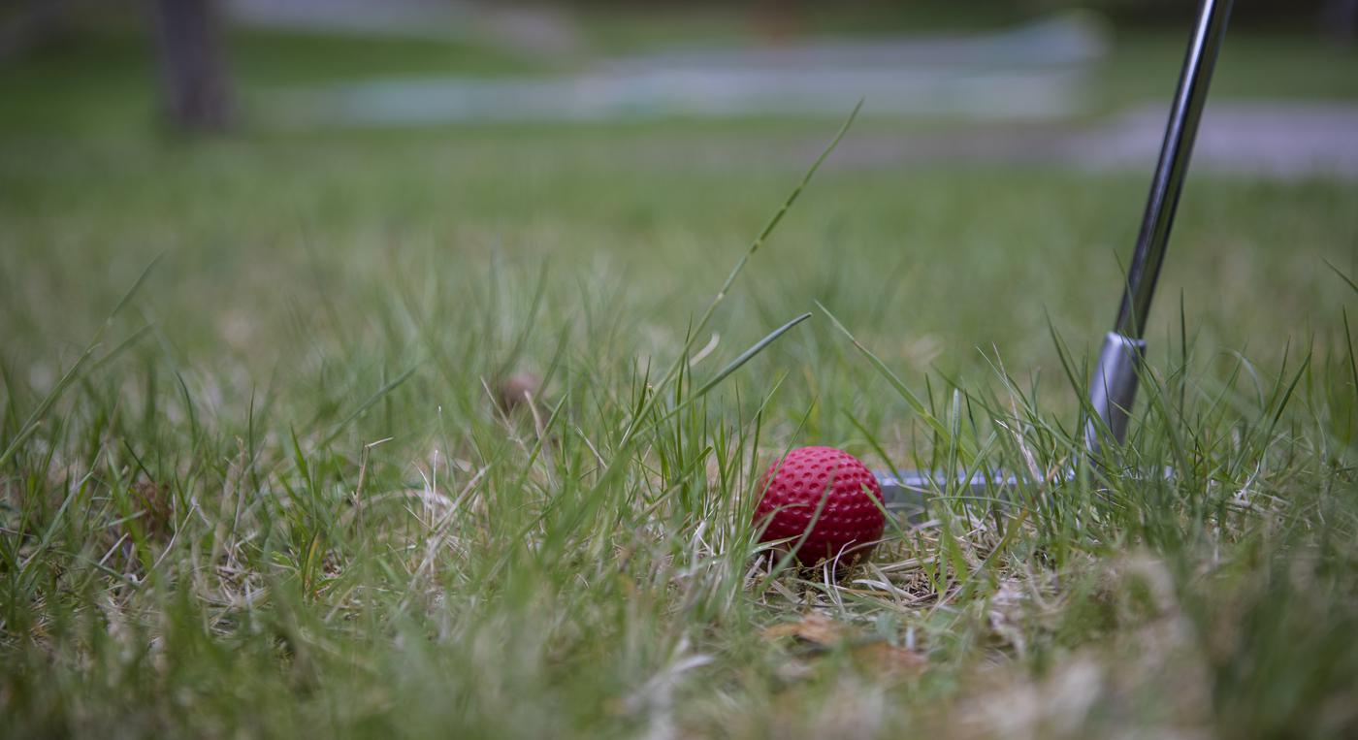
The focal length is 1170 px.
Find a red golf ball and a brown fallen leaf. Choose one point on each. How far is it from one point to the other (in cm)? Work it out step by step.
Red golf ball: pixel (827, 496), depth ≈ 36.0 cm
Brown fallen leaf: pixel (856, 645), depth ≈ 33.4 cm
Difference in the image plane ≈ 4.0 cm
Depth difference = 36.0 − 33.4 = 2.6 cm
Distance = √(difference in the image plane² + depth difference²) = √(4.0² + 2.6²) = 4.8 cm
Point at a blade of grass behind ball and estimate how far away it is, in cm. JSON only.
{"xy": [737, 271], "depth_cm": 38.7}
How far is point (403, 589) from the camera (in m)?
0.354
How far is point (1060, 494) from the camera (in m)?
0.366
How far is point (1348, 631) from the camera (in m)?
0.274
